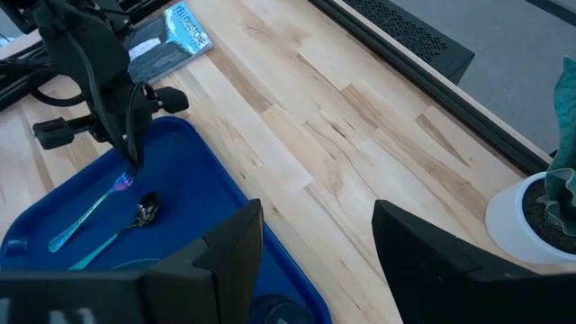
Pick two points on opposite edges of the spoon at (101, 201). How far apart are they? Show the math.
Physical span: about 18.2 cm
Opposite edges: (49, 250), (131, 174)
Span in pixels = sqrt((131 - 49)^2 + (250 - 174)^2) = 112 px
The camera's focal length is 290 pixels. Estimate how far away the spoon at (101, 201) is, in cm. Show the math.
Distance from the camera = focal length * physical span / span in pixels = 290 * 18.2 / 112 = 47.1 cm
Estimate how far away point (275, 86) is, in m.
0.522
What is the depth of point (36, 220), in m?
0.479
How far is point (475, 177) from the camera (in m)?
0.412
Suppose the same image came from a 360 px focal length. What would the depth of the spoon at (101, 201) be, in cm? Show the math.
Distance from the camera = focal length * physical span / span in pixels = 360 * 18.2 / 112 = 58.5 cm
